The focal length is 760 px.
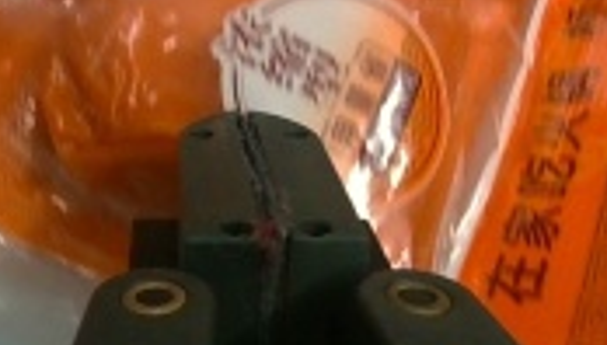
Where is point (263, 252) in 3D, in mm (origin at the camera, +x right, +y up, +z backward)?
(-4, -8, -77)

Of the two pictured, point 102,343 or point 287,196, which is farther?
point 287,196

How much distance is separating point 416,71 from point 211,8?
29mm

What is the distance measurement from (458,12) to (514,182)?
0.026 m

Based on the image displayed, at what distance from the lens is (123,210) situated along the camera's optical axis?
0.097 m

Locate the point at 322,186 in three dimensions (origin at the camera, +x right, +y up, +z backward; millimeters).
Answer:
(2, -2, -86)

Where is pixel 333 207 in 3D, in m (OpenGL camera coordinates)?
(0.003, -0.004, -0.083)

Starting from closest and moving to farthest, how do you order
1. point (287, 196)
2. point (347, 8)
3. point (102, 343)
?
point (102, 343)
point (287, 196)
point (347, 8)

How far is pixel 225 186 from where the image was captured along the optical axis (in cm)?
8.5

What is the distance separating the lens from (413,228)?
0.340 ft

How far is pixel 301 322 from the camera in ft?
0.254

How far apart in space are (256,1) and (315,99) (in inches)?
0.63

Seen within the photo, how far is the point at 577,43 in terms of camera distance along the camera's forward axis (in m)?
0.126

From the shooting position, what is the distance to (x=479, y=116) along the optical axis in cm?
11.2

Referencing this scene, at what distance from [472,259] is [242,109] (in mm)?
39

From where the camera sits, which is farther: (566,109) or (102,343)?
(566,109)

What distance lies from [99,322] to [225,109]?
0.132ft

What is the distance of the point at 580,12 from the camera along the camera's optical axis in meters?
0.129

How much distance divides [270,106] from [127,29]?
2.1cm

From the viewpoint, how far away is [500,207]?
11.3 centimetres

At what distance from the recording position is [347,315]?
0.073 metres

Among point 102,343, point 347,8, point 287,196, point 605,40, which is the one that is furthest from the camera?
point 605,40
